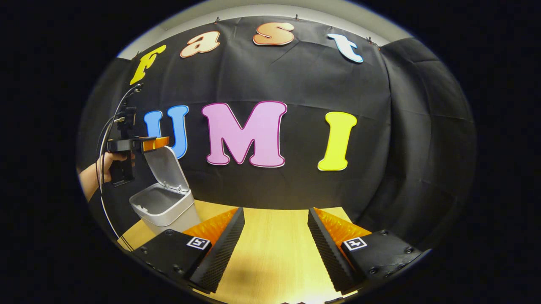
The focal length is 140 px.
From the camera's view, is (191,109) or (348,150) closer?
(191,109)

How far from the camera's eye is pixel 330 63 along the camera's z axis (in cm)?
44.8

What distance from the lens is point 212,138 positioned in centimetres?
54.9

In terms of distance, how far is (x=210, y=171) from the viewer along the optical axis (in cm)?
60.8

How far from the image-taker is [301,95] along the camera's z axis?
0.497m

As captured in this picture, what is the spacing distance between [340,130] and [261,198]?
1.786 feet

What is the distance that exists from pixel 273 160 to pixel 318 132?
24.2 centimetres

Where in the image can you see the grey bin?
[165, 209]

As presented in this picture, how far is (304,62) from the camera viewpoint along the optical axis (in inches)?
17.79

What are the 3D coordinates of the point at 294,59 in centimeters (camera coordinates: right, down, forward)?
(10.1, -49.2, 44.8)

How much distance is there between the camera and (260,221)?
0.609 meters

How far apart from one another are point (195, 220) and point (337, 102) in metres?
0.806

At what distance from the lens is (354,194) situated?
2.212 ft

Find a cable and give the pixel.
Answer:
(114, 113)

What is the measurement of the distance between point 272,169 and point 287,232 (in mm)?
352

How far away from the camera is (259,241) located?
47.1cm

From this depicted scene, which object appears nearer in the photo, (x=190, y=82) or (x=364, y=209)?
(x=190, y=82)

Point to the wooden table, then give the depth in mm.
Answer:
[275, 253], 404 mm

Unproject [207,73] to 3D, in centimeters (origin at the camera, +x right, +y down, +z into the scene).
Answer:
(-30.2, -43.6, 45.3)

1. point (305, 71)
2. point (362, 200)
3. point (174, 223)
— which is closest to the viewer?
point (174, 223)
